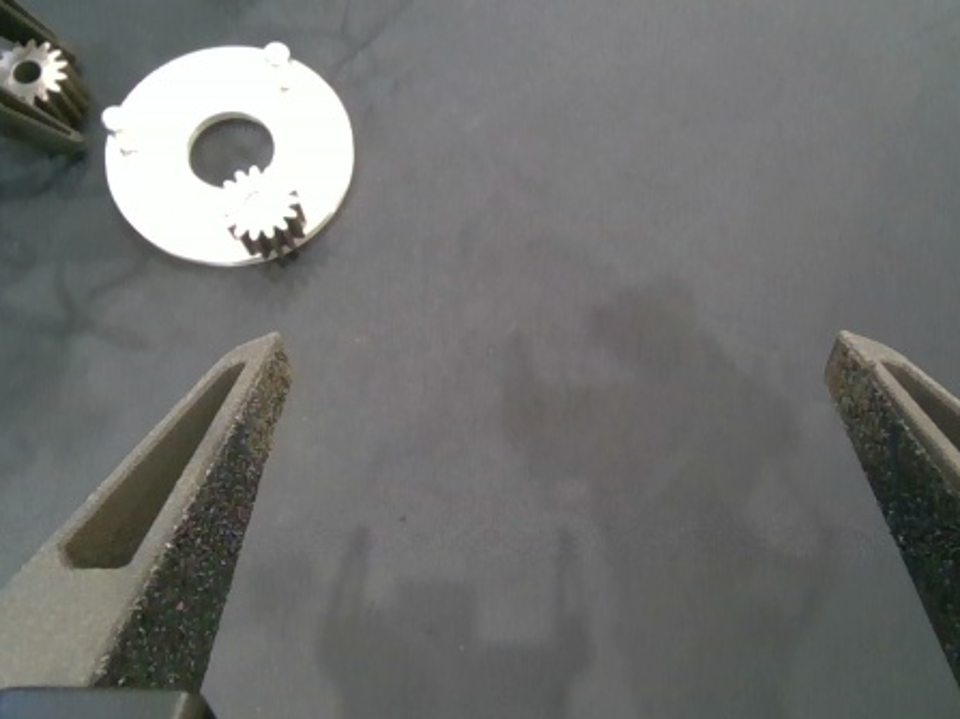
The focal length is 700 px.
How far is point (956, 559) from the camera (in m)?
0.09
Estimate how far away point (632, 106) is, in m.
0.43
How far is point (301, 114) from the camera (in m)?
0.41
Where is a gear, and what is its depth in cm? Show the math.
Position in the image: (265, 217)
Edges: (224, 190), (299, 240)
Span in pixels = sqrt((299 - 224)^2 + (240 - 190)^2) = 90 px
True span: about 4.5 cm
Distance = focal length * true span / span in pixels = 700 * 4.5 / 90 = 35.0 cm
